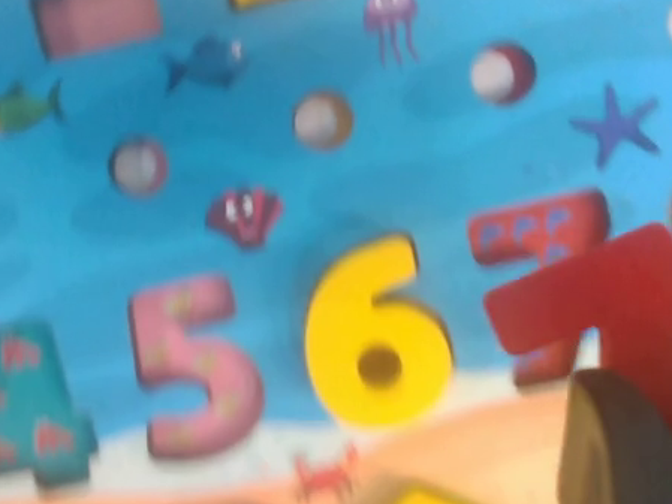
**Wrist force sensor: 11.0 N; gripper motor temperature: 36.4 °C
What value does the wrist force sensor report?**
11.0 N

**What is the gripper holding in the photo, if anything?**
It is holding a red piece shaped like the number 7.

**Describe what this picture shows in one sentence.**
A gripper holds a red number 7 piece over a sea-themed number puzzle board, where a yellow 6 is in view beside the 5 and part of the 4.

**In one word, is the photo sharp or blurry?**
Blurry

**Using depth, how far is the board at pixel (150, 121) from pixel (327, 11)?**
4.3 cm

